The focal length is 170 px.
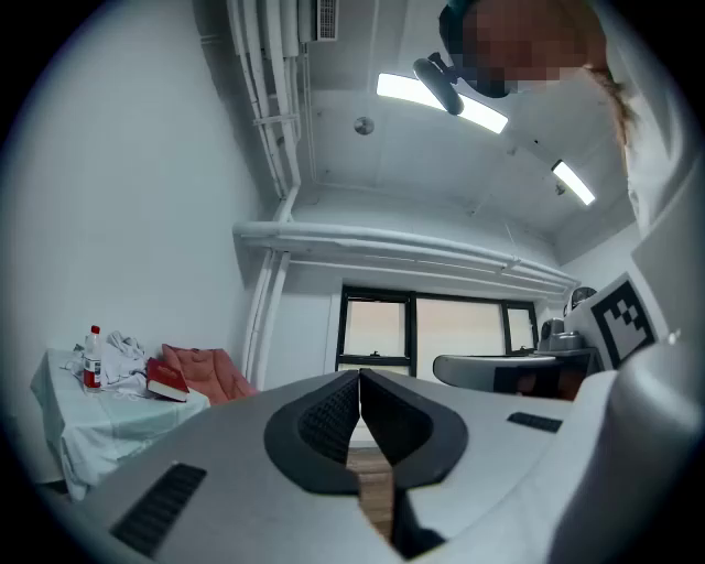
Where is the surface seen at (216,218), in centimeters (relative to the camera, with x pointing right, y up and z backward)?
(-116.6, 54.2, -111.6)

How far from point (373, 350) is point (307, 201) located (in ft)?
6.64

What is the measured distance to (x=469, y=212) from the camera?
2.17 metres

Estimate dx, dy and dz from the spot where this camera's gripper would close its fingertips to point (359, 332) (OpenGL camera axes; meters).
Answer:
(0.052, -0.530, -1.797)

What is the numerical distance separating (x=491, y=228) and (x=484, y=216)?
0.25 m

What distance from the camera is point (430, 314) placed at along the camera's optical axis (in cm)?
200.8

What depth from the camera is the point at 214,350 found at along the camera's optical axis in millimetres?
1075

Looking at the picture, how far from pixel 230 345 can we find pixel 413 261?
2135mm

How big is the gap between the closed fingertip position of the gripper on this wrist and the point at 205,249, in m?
1.55

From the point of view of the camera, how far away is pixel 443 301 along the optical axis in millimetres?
2091

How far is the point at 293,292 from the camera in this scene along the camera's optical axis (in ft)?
5.64

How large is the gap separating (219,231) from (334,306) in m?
1.30

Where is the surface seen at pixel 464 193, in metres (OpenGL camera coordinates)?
(1.600, 1.307, -1.996)

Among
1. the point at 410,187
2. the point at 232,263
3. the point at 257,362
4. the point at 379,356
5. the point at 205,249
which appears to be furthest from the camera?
the point at 410,187

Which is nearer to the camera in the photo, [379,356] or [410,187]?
[379,356]

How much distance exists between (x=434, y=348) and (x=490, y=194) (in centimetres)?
236.5

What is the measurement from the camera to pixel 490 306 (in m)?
2.12

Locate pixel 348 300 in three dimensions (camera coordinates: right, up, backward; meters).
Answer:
(-0.072, -0.215, -2.017)

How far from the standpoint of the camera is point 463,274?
6.220 ft

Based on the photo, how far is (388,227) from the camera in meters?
1.91

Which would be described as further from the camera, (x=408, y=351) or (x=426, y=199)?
(x=426, y=199)

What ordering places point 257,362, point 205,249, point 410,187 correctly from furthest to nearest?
point 410,187, point 257,362, point 205,249

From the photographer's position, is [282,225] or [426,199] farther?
[426,199]

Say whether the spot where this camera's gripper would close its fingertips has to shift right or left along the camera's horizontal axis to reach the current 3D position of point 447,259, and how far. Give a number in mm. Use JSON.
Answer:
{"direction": "right", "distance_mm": 984}

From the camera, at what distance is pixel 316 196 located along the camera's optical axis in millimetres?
2011

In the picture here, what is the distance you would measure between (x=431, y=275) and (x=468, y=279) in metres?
0.57

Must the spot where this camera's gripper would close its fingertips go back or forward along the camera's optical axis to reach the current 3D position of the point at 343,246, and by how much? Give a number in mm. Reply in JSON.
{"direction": "forward", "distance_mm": 1451}
